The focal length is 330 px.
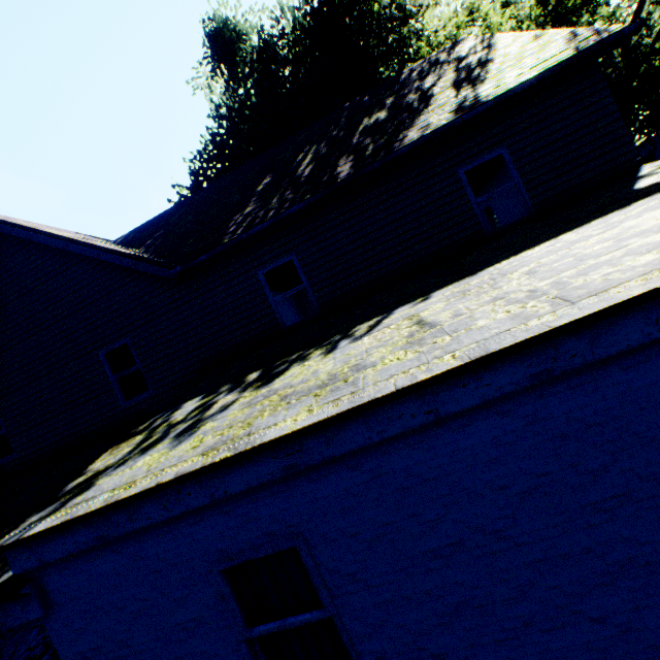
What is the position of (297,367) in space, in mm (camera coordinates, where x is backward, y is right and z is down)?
(-4375, -431, 499)

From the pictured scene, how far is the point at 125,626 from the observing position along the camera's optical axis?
130 inches

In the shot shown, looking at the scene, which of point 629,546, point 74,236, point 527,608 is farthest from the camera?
point 74,236

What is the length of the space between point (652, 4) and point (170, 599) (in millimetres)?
20174

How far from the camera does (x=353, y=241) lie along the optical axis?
755 cm

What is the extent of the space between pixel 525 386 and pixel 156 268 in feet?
26.7

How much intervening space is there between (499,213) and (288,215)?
9734 mm

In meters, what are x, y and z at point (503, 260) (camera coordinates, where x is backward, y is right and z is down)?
(-4.62, 2.43, -0.97)

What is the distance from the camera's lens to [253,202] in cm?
902

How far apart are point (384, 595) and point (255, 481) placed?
147 centimetres

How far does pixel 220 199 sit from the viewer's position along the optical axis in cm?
1096

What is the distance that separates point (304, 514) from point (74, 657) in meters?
3.10

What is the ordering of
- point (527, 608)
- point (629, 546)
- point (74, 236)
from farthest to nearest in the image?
point (74, 236)
point (527, 608)
point (629, 546)

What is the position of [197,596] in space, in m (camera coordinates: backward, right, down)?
(-3.14, -1.26, 2.54)

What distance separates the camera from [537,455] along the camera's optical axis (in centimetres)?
252

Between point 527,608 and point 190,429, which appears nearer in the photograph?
point 527,608

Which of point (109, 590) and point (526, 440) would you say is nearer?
point (526, 440)

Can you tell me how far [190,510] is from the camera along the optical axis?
10.1 ft

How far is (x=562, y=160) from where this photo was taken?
6.71 metres

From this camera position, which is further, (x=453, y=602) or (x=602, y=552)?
(x=453, y=602)

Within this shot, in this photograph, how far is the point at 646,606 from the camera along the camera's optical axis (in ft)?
8.14

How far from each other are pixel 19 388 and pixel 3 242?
162 inches

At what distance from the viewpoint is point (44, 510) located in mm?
3680
